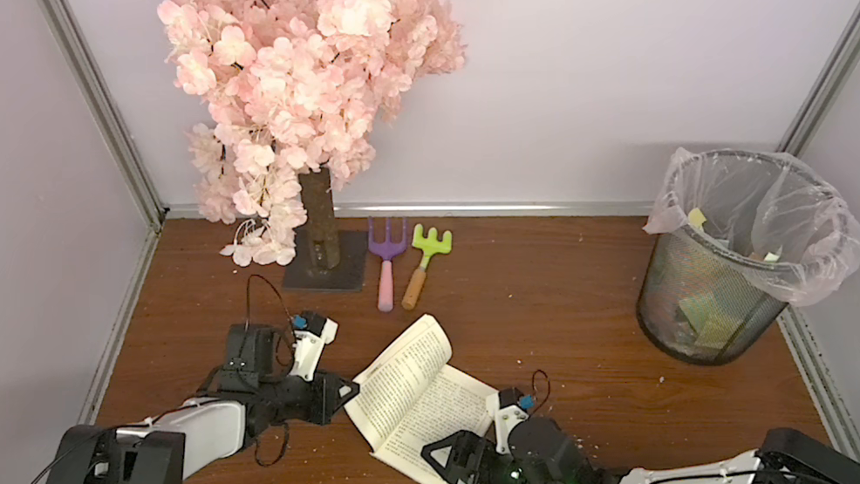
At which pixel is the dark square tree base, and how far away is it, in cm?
(348, 273), 114.6 cm
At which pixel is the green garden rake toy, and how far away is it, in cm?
(428, 244), 118.4 cm
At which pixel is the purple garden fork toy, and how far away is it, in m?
(386, 250), 1.169 m
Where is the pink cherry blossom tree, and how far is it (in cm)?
(290, 33), 68.8 cm
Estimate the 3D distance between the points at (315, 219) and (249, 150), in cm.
33.3
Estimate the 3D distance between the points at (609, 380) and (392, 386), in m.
0.348
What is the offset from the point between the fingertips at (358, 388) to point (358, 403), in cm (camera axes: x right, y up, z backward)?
0.1, -2.0, 0.9
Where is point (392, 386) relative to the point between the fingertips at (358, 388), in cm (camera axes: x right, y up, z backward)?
5.2, 0.4, 0.8
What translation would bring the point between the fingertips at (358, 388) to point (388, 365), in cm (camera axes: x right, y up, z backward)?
4.5, 3.2, -0.6
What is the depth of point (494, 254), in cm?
118.2
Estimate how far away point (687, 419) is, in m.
0.956
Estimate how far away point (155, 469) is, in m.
0.481
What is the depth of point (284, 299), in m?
1.122
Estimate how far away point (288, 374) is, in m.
0.839
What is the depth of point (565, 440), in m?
0.679
